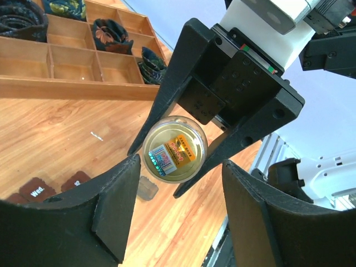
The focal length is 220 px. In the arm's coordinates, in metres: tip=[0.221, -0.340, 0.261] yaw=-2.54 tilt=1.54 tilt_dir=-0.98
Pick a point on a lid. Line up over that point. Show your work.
Lid: pixel (175, 148)
Spot straight below the gripper: (180, 162)
Offset right in the image ≈ -0.011 m
Offset up in the image ≈ 0.000 m
Image right, in the arm's axes = (cos(yaw), sin(yaw)) = (cos(-2.54), sin(-2.54)) = (-0.824, -0.566)
Image up, in the arm's axes = (-sin(yaw), cos(yaw)) = (0.566, -0.824)
Move = offset right × image right + offset up × image up = -0.011 × (-0.824, -0.566) + 0.000 × (0.566, -0.824) = (0.009, 0.006) m
Goal = tip + move = (0.221, -0.340) + (0.009, 0.006) = (0.230, -0.334) m
Distance to move = √(0.009² + 0.006²) = 0.011 m
Already lined up (within 0.02 m)? 0.011 < 0.02, so yes
